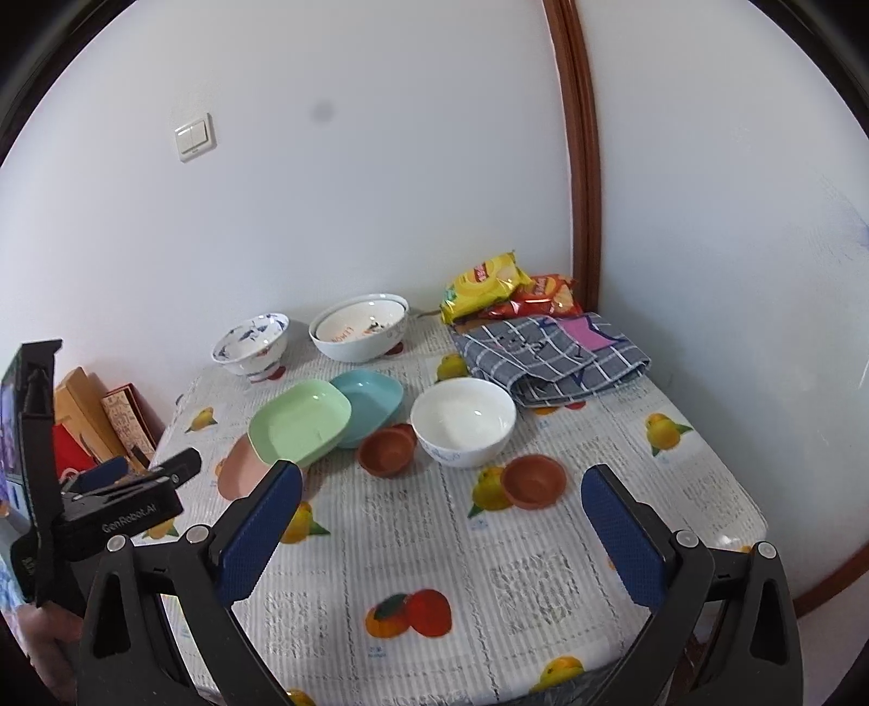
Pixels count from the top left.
[request] Teleop here, how wide is the white bowl near column 463, row 420 so I can set the jaws in metres? Roughly is fine.
[reply] Roughly 0.12 meters.
[request] What's the spatial distance between the white bowl near column 463, row 420 and the green plate near column 303, row 422 in metres? Roughly is fine.
[reply] Roughly 0.22 meters.
[request] Which is nearest the camera out of the blue plate near column 375, row 395 and the green plate near column 303, row 422?
[reply] The green plate.
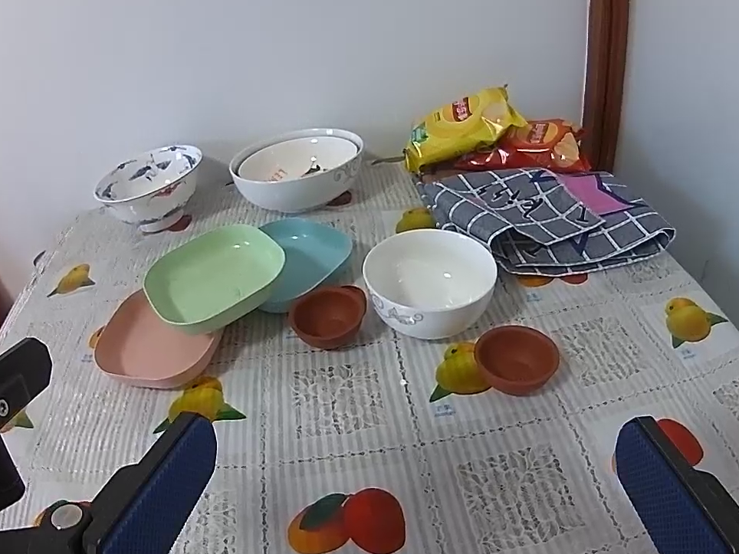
[request] Teleop here, how wide is the small brown dish near column 328, row 316 so I can set the jaws in metres? Roughly is fine.
[reply] Roughly 0.07 meters.
[request] What's the spatial distance between the white bowl near column 430, row 281 and the grey checked cloth near column 545, row 222 in metres? Roughly is fine.
[reply] Roughly 0.17 meters.
